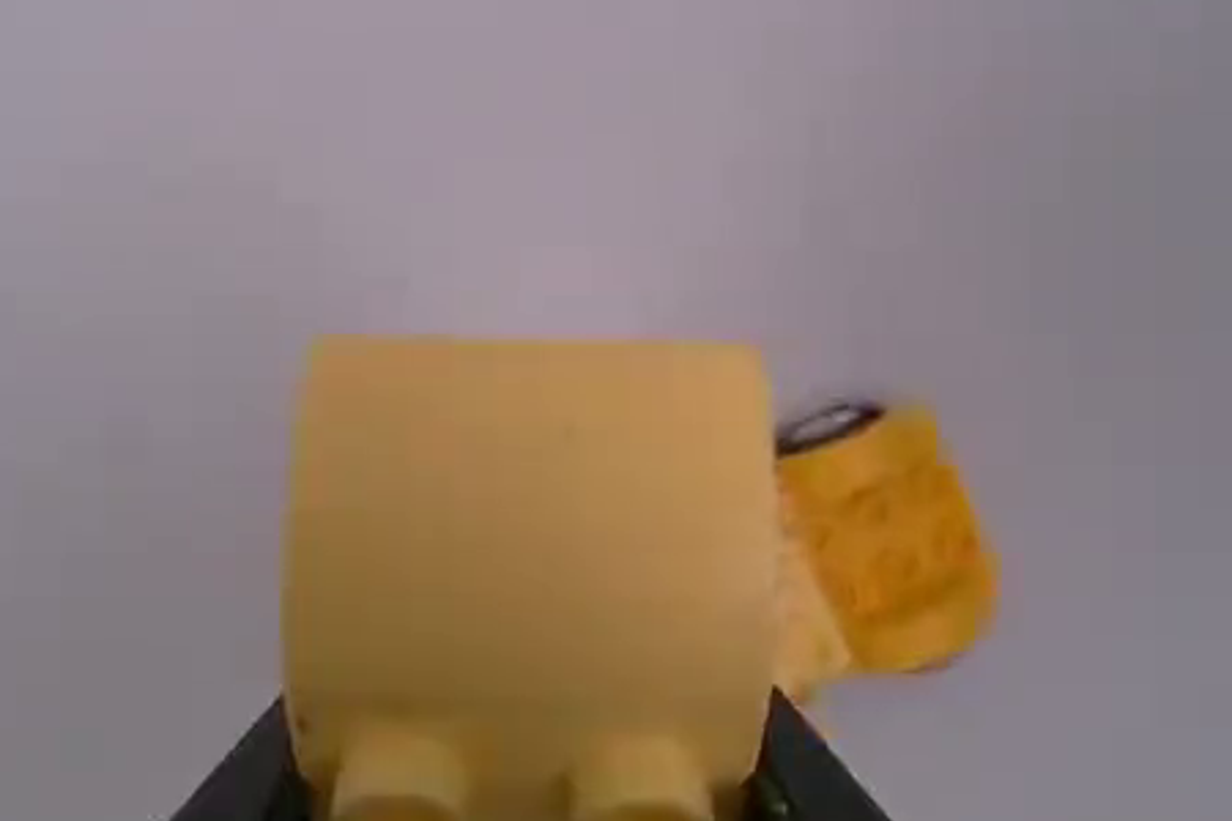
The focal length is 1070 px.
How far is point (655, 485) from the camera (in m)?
0.07
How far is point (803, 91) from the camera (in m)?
0.28
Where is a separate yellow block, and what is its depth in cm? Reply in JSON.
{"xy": [537, 545], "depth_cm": 7.0}
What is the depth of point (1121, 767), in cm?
28.1
